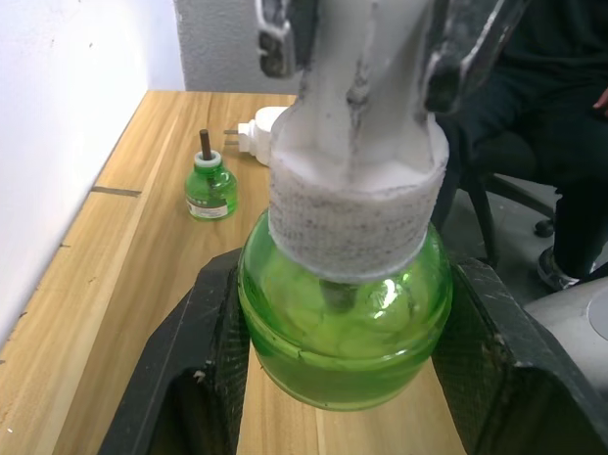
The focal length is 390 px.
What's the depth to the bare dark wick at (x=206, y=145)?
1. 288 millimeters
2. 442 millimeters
1. 288 millimeters
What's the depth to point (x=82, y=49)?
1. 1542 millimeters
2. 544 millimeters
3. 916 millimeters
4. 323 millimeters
4. 323 millimeters
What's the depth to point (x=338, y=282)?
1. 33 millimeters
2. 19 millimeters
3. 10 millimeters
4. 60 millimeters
4. 60 millimeters
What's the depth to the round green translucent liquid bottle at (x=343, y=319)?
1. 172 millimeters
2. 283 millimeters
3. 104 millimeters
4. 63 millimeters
4. 63 millimeters
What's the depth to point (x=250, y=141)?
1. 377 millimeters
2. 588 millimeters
1. 377 millimeters
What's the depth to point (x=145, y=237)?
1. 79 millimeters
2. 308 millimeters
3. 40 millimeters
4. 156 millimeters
2. 308 millimeters
